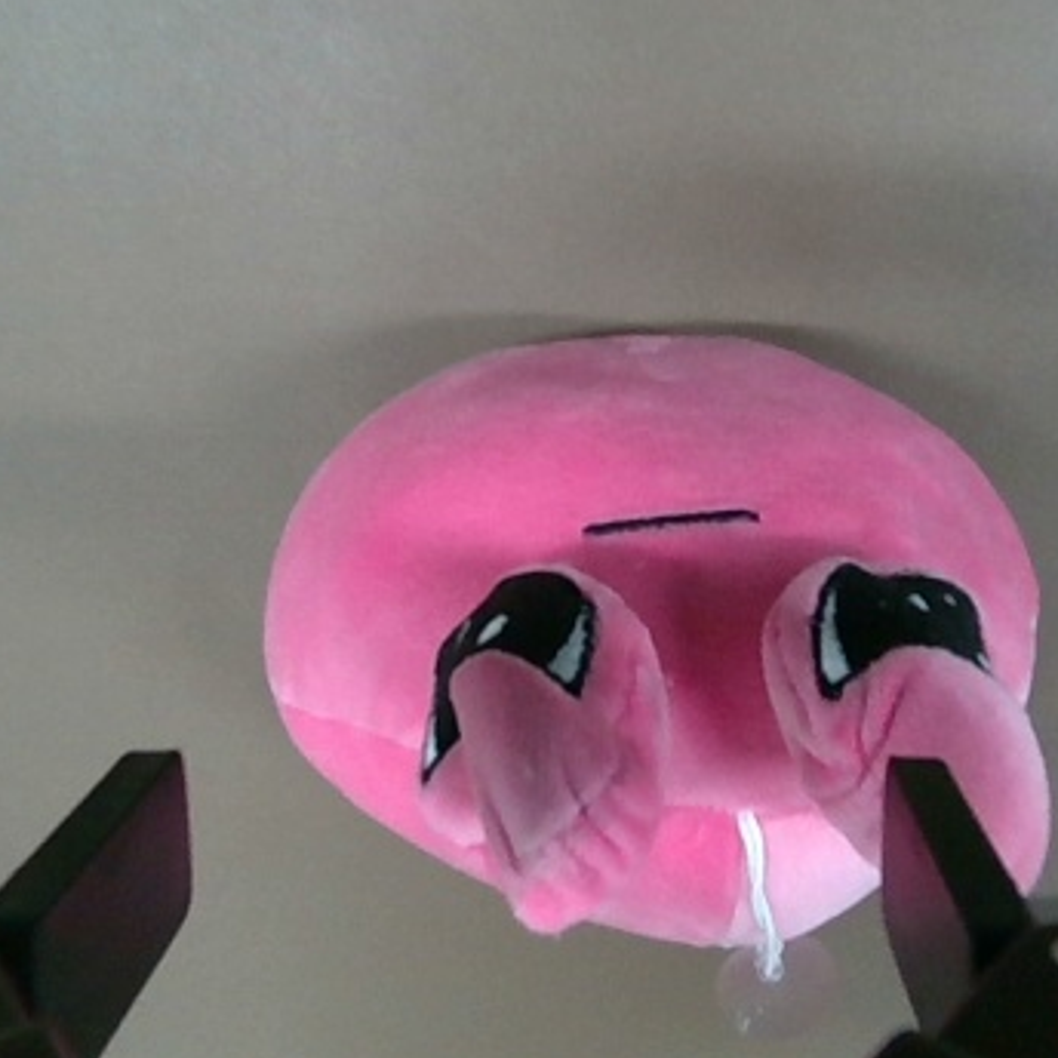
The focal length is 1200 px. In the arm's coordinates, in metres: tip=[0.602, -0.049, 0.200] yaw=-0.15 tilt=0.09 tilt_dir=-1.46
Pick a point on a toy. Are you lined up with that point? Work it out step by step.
Toy: at (622, 607)
Where the gripper would land: (537, 787)
Error right in the picture: about 0.014 m
Error up in the picture: about 0.016 m
Picture right, in the arm's axes = (cos(yaw), sin(yaw)) = (cos(-0.15), sin(-0.15)) = (0.989, -0.149)
Picture up, in the arm's axes = (-sin(yaw), cos(yaw)) = (0.149, 0.989)
Move = error right * picture right + error up * picture up = 0.014 * (0.989, -0.149) + 0.016 * (0.149, 0.989) = (0.016, 0.014) m
New position = tip + move = (0.602, -0.049) + (0.016, 0.014) = (0.618, -0.035) m
Distance to move = sqrt(0.016^2 + 0.014^2) = 0.021 m
Lined up (within 0.02 m)? 0.021 >= 0.02, so no
